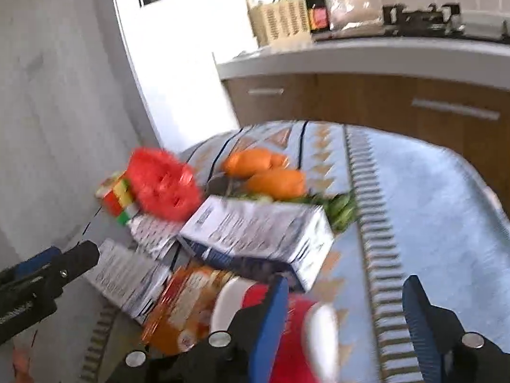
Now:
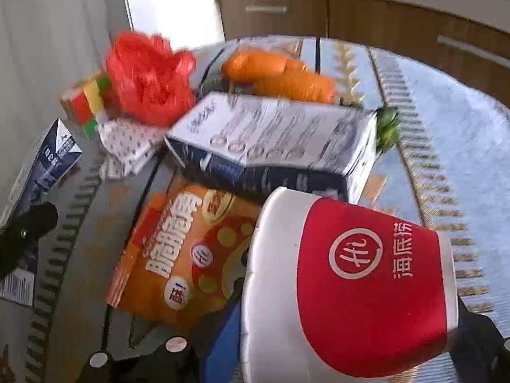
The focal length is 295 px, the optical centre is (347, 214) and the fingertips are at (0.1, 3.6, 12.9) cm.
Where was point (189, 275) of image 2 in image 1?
[195, 330]
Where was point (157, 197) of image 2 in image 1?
[178, 274]
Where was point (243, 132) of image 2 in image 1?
[232, 229]
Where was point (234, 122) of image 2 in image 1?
[225, 222]
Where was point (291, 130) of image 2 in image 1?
[263, 227]
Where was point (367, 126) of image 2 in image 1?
[312, 219]
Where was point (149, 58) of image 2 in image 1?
[160, 169]
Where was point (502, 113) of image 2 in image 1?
[461, 170]
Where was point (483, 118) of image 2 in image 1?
[440, 180]
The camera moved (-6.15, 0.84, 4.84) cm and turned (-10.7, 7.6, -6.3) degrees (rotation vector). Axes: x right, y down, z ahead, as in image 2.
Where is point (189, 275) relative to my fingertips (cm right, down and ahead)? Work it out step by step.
In image 1: (195, 330)
Lens distortion: too large to triangulate
Depth ≈ 11.9 cm
Right of the camera ≈ -7.2 cm
Down from the camera ≈ 2.8 cm
Offset = (right, down, depth) − fingertips = (-7.2, 2.8, 11.9) − (0.1, 3.6, 12.9) = (-7.3, -0.8, -1.0) cm
If I closed now, would that point be between the fingertips? no
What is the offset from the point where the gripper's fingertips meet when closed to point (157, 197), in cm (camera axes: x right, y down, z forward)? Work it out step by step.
In image 1: (178, 274)
Lens distortion: too large to triangulate
Depth ≈ 13.9 cm
Right of the camera ≈ -10.5 cm
Down from the camera ≈ -0.9 cm
Offset = (right, down, depth) − fingertips = (-10.5, -0.9, 13.9) − (0.1, 3.6, 12.9) = (-10.6, -4.5, 1.0) cm
If I closed now, would that point be between the fingertips? no
